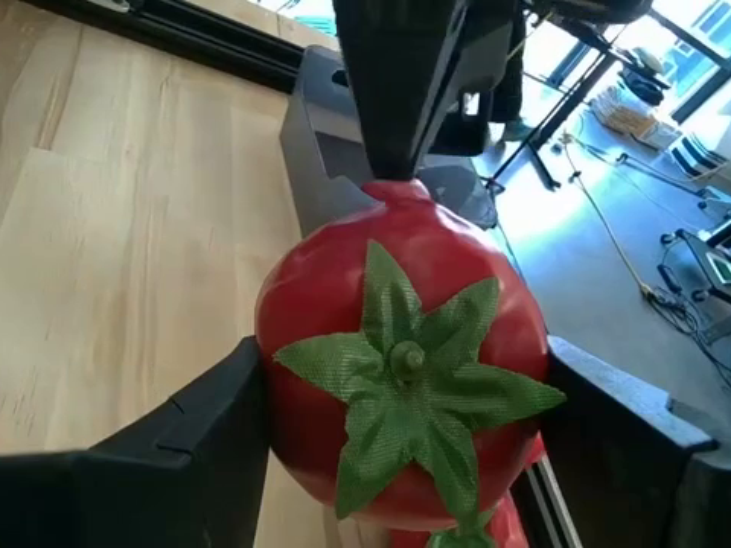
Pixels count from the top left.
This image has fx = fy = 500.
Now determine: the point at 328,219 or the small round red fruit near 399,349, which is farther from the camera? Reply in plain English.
Comparing how far the point at 328,219 and the small round red fruit near 399,349 are from the camera, the farther is the point at 328,219.
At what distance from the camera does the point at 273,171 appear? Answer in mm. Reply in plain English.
The distance between the lens and the point at 273,171 is 432 millimeters.
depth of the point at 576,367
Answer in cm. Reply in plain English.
The camera sees the point at 576,367 at a depth of 8.8 centimeters.
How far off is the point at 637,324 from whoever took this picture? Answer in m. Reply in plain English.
The range from the camera to the point at 637,324 is 2.435 meters.
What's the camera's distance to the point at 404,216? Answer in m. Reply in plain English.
Along the camera's viewing axis, the point at 404,216 is 0.096 meters out.
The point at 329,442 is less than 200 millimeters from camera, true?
Yes
